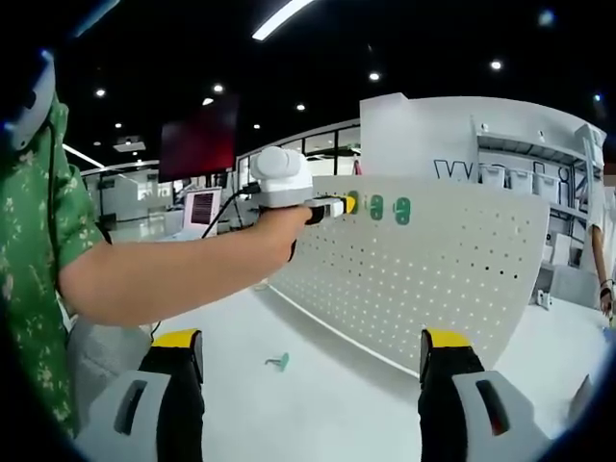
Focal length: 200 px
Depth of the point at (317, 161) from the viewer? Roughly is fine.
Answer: Depth: 173 in.
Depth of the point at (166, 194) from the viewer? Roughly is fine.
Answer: Depth: 172 in.
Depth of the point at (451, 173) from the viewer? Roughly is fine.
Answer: Depth: 80 in.
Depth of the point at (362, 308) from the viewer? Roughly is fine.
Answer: Depth: 16 in.
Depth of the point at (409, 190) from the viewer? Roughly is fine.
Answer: Depth: 11 in.
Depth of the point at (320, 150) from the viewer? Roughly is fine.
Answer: Depth: 168 in.
